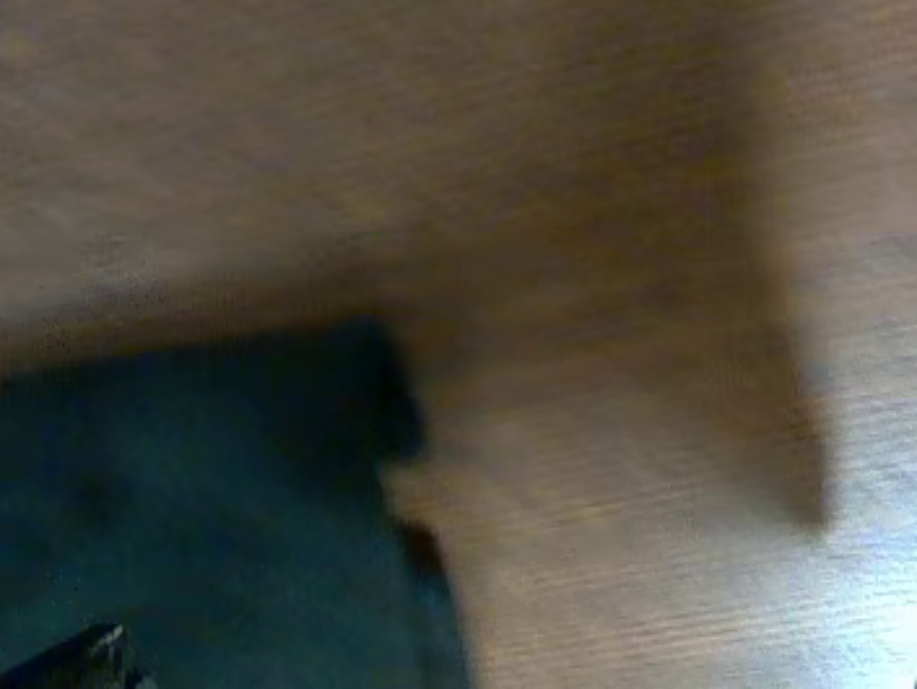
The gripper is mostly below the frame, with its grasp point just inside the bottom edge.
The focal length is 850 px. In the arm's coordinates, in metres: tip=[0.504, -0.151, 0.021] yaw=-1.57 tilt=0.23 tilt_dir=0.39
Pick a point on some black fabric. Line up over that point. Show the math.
Black fabric: at (141, 492)
Spot straight below the gripper: (545, 573)
Error right in the picture ~ -0.059 m
Error up in the picture ~ 0.010 m
Picture right, in the arm's axes = (cos(yaw), sin(yaw)) = (cos(-1.57), sin(-1.57)) = (0.001, -1.000)
Picture up, in the arm's axes = (-sin(yaw), cos(yaw)) = (1.000, 0.001)
Move = error right * picture right + error up * picture up = -0.059 * (0.001, -1.000) + 0.010 * (1.000, 0.001) = (0.010, 0.059) m
New position = tip + move = (0.504, -0.151) + (0.010, 0.059) = (0.514, -0.092) m
Length of the move = sqrt(0.010**2 + 0.059**2) = 0.060 m
Already lined up (within 0.02 m)? 0.060 >= 0.02, so no
